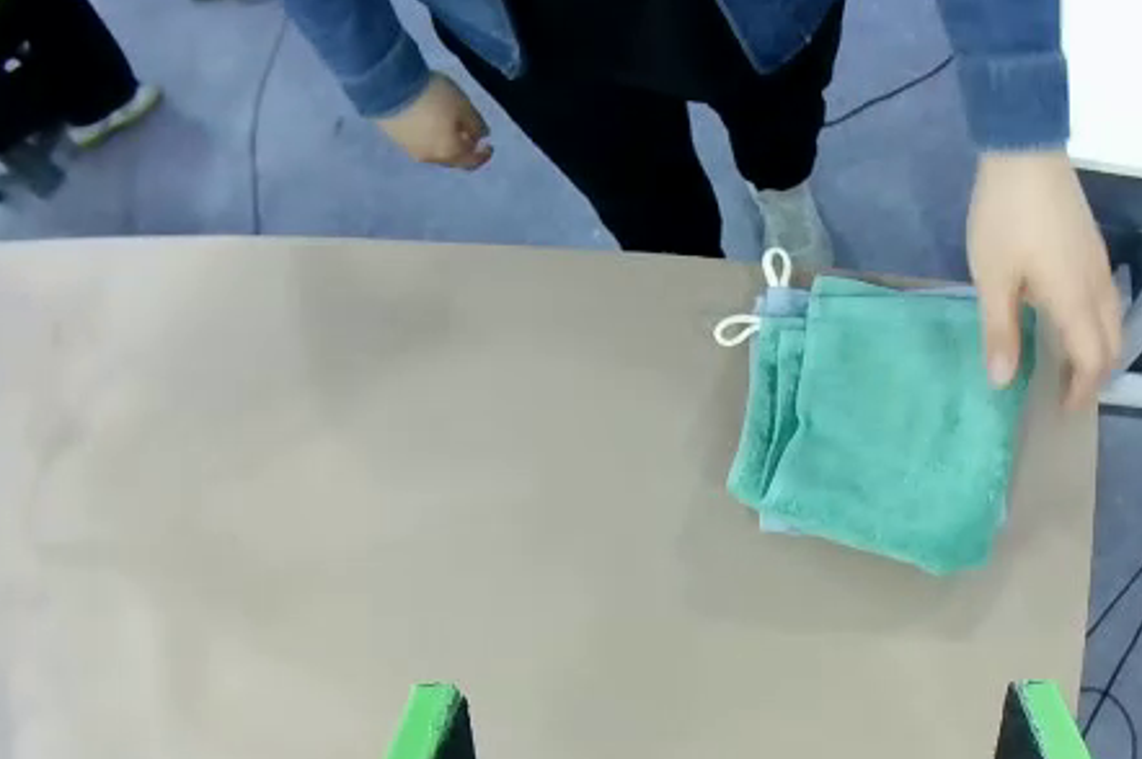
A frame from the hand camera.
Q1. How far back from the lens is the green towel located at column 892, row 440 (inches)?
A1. About 24.4 in.

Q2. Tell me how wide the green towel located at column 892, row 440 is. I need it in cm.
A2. About 18.5 cm.

